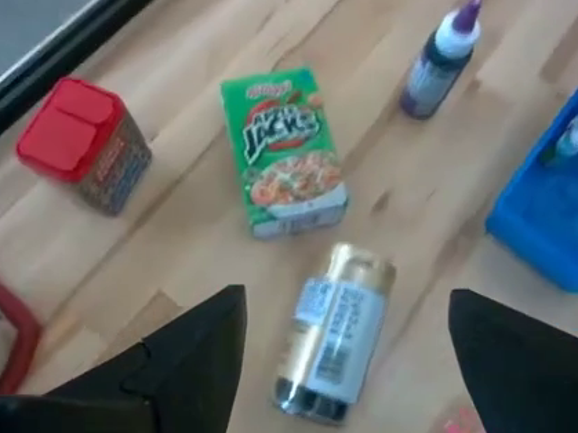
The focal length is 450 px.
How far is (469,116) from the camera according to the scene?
1.286 feet

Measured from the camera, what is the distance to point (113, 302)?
1.099ft

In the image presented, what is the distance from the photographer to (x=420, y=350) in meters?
0.33

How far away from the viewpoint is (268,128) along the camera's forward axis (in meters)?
0.34

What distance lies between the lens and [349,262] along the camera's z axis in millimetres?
290

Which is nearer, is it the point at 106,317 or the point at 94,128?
the point at 94,128

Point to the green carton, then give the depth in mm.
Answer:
[282,149], 330 mm

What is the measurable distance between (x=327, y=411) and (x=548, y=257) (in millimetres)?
189

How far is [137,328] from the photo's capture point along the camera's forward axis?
330mm

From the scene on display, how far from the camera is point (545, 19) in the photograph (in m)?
0.43

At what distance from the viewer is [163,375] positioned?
0.209 feet

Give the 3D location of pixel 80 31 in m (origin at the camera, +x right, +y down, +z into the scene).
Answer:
(-0.173, -0.154, 0.381)

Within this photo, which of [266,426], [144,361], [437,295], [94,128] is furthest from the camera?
[437,295]

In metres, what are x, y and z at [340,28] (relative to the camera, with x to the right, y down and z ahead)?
(0.047, -0.173, 0.413)

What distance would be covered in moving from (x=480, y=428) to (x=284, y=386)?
157mm

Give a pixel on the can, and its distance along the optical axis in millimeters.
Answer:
(334, 330), 276 millimeters

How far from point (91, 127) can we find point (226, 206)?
11.5cm

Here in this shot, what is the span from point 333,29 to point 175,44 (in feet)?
0.47

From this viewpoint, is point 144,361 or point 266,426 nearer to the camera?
point 144,361
